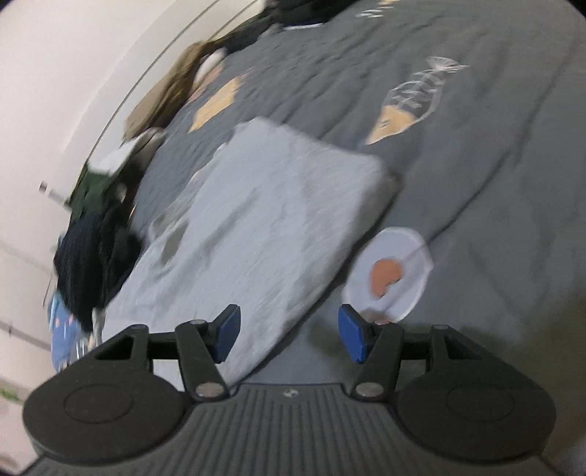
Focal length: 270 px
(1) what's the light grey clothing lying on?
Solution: a dark grey printed sheet
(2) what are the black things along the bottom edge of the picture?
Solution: the gripper's fingers
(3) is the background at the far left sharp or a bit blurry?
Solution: a bit blurry
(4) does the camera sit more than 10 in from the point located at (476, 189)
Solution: no
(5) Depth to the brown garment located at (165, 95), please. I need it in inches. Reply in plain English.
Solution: I'd estimate 42.8 in.
